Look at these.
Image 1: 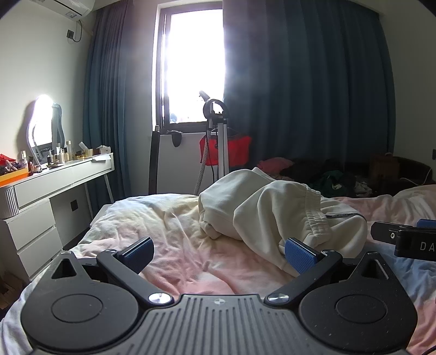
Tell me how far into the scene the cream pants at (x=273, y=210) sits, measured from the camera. 17.3 inches
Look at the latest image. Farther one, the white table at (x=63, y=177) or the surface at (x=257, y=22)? The surface at (x=257, y=22)
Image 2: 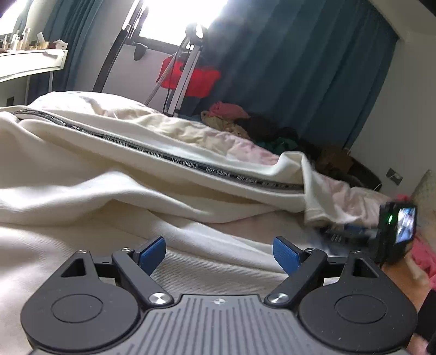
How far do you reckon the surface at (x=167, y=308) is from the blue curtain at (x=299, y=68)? 69.4 inches
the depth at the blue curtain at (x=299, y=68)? 52.3 inches
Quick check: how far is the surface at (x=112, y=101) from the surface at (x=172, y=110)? 23.6 inches
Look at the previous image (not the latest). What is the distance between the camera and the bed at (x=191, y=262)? 16.1 inches
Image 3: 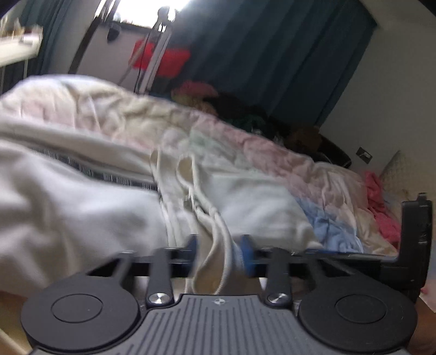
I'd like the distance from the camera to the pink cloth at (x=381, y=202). 34.0 inches
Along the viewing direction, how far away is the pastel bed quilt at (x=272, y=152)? 25.3 inches
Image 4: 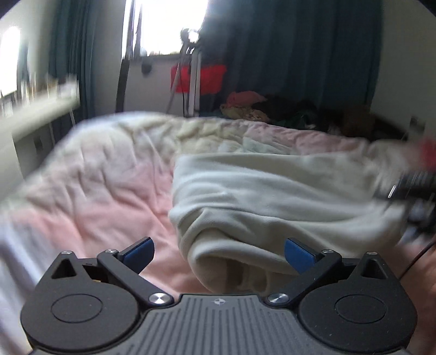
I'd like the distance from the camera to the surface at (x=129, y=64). 30.3 inches
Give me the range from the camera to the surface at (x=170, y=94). 58.6 inches
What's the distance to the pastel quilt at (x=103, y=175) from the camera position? 13.2 inches
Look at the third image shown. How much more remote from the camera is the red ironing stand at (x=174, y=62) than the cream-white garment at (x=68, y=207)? 34.3 inches
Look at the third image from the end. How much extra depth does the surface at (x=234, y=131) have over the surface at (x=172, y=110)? 8.4 inches
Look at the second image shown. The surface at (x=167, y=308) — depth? 2.1 inches
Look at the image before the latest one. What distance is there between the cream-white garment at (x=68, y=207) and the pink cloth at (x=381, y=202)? 49.2 inches
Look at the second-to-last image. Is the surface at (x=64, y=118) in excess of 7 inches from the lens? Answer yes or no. Yes
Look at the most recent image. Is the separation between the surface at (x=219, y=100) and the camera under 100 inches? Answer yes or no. Yes
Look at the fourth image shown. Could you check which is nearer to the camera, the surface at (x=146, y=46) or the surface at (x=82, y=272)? The surface at (x=82, y=272)
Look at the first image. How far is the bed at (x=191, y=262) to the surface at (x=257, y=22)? 72.5 inches
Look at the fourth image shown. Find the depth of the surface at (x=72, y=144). 16.1 inches
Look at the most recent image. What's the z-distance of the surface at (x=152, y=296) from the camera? 2.4 inches
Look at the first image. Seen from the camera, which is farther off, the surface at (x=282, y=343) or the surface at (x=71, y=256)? The surface at (x=71, y=256)
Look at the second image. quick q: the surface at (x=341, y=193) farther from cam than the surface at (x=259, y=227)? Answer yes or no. Yes
